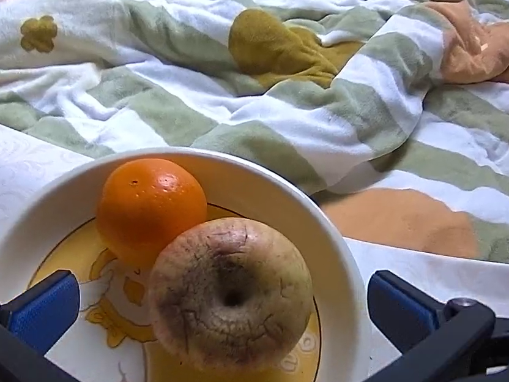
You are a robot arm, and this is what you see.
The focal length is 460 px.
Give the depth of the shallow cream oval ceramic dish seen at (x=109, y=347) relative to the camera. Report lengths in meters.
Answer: The distance between the lens and the shallow cream oval ceramic dish seen at (x=109, y=347) is 0.216 m.
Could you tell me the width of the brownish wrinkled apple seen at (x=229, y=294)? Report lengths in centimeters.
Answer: The brownish wrinkled apple seen at (x=229, y=294) is approximately 6.9 cm in width.
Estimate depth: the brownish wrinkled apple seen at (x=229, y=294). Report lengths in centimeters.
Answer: From the lens, the brownish wrinkled apple seen at (x=229, y=294) is about 17.8 cm away.
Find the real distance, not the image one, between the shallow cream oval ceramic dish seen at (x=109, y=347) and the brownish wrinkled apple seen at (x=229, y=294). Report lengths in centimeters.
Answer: The brownish wrinkled apple seen at (x=229, y=294) lies at a distance from the shallow cream oval ceramic dish seen at (x=109, y=347) of about 8.3 cm.
